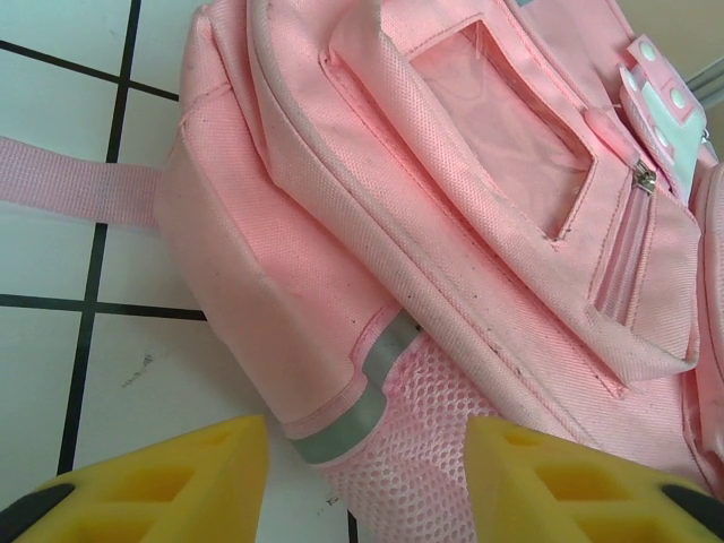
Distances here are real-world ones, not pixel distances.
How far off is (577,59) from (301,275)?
0.192m

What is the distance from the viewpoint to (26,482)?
0.423 feet

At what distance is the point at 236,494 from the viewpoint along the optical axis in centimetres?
7.5

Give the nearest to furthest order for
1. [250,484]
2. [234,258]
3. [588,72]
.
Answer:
[250,484], [234,258], [588,72]

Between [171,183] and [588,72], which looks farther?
[588,72]

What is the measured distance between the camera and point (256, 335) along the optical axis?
114 mm

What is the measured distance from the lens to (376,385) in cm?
11.3

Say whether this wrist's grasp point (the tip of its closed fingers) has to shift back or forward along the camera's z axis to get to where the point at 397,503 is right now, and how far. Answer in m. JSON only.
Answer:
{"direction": "forward", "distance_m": 0.020}

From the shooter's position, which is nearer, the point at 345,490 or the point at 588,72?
the point at 345,490

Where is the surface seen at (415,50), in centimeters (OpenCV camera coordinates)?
(1.8, -7.1, 14.2)

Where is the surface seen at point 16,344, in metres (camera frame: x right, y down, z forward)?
(-0.108, 0.022, 0.139)

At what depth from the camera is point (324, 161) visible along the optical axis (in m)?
0.113

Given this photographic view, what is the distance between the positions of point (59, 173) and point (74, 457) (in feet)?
0.326

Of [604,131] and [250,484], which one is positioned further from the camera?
[604,131]

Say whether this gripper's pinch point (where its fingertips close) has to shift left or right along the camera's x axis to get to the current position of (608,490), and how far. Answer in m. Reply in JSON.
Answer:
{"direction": "right", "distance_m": 0.036}

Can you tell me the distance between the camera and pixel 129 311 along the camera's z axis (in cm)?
15.9

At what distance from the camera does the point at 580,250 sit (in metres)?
0.152

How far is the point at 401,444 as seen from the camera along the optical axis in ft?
0.374

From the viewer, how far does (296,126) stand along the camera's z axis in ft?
0.375

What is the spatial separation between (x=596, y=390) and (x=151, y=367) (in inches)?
5.71

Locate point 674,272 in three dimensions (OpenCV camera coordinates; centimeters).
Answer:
(11.8, -0.1, 16.7)

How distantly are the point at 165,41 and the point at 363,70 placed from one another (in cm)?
13.1

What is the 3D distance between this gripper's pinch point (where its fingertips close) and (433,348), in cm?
3.4

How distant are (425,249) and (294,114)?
49mm

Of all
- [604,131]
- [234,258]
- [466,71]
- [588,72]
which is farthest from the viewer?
[588,72]

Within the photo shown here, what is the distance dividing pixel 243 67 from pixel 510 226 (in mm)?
87

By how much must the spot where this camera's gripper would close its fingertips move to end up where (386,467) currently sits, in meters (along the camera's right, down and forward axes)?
(0.005, 0.015, 0.019)
